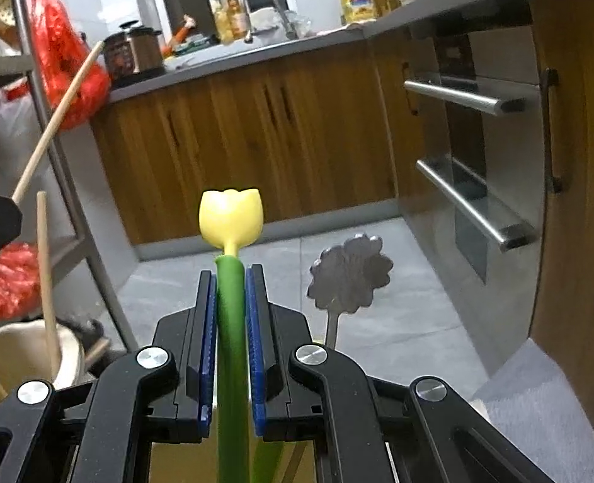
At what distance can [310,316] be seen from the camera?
3.811 feet

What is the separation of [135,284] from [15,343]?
1.52 m

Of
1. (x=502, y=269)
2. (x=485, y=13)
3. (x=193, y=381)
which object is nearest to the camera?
(x=193, y=381)

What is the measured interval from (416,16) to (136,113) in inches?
45.64

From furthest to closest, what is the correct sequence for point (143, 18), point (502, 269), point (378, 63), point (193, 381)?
point (143, 18), point (378, 63), point (502, 269), point (193, 381)

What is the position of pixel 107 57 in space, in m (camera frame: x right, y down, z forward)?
(-0.806, -0.787, 1.392)

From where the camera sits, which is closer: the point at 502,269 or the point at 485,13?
the point at 485,13

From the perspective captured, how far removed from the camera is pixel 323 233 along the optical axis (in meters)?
1.63

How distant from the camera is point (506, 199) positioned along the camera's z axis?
1.932 feet

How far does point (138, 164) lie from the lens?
1.50 metres

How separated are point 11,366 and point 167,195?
59.62 inches

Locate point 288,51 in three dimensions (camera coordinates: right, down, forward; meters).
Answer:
(-0.014, -0.695, 1.313)

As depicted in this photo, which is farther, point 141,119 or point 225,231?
point 141,119

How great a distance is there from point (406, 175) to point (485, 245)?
0.66m

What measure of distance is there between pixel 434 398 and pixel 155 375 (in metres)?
0.06

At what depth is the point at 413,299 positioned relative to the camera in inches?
44.51

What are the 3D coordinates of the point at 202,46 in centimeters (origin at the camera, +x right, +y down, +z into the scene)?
(-48.0, -102.5, 182.0)

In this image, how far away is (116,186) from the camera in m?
1.54

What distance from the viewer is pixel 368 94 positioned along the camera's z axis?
1.39 metres

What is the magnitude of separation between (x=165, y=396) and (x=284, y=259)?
56.82 inches

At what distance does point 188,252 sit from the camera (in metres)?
1.68

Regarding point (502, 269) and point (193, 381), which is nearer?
point (193, 381)

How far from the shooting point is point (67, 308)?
42.12 inches
